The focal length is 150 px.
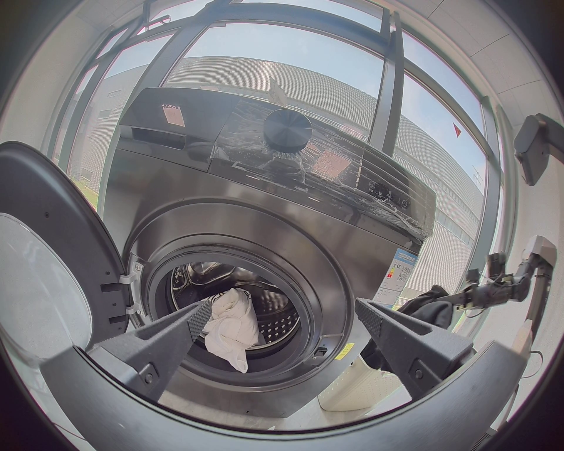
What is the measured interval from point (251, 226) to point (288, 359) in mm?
294

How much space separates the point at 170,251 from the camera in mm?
209

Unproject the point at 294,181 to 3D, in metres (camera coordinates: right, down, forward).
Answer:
(0.017, -0.055, 0.192)

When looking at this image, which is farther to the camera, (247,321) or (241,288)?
(241,288)

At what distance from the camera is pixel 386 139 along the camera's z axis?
569 mm

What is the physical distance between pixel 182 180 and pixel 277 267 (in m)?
0.18

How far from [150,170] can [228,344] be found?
0.39 m

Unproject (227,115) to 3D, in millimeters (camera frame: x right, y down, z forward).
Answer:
(-71, -145, 169)

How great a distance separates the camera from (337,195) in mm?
196

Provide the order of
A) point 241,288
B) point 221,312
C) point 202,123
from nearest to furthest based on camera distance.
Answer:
point 202,123, point 221,312, point 241,288

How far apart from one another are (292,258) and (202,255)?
135 millimetres

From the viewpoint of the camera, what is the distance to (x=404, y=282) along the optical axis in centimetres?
23.1

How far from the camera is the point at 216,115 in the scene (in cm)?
16.8

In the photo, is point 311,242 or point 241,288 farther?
point 241,288

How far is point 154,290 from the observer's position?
0.22 metres

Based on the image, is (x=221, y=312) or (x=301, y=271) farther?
(x=221, y=312)

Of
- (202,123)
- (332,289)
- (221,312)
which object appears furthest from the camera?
(221,312)

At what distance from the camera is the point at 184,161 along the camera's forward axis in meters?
0.18

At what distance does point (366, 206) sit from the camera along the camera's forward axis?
0.648ft

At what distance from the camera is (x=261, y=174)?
0.19m

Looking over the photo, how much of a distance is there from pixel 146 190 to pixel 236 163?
152 millimetres

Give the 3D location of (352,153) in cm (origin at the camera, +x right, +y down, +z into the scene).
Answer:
(9.7, -9.9, 18.8)

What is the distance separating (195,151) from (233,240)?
0.14 m
